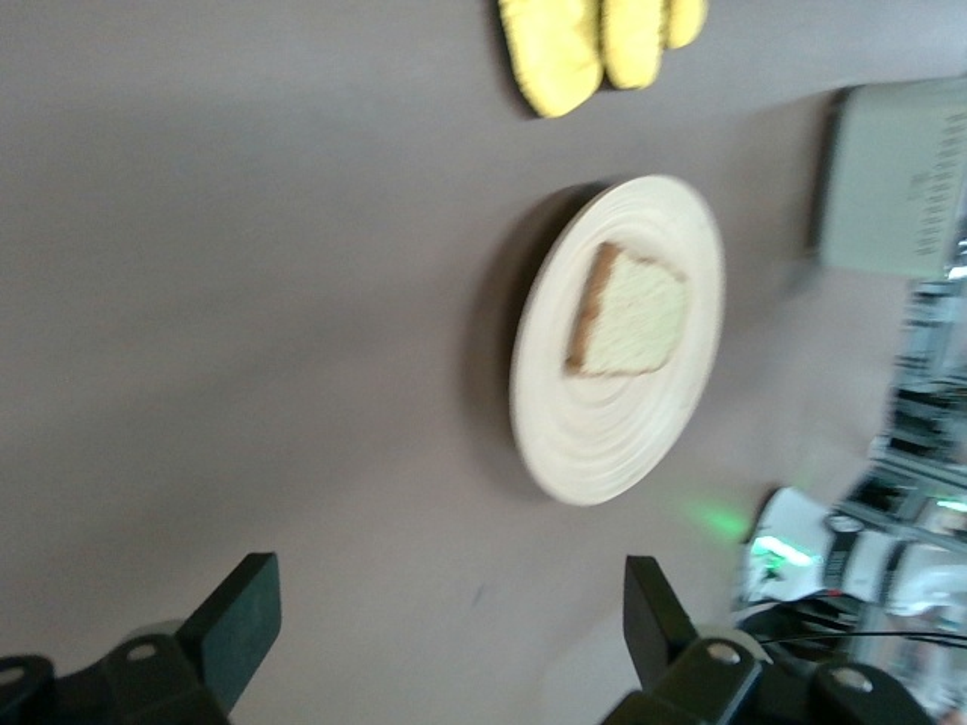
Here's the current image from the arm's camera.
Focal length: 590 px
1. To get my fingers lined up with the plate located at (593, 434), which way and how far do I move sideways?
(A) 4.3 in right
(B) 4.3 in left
(A) 4.3 in right
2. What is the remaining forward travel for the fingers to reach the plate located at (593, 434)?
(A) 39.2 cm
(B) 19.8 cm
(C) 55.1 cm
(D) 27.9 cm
(A) 39.2 cm
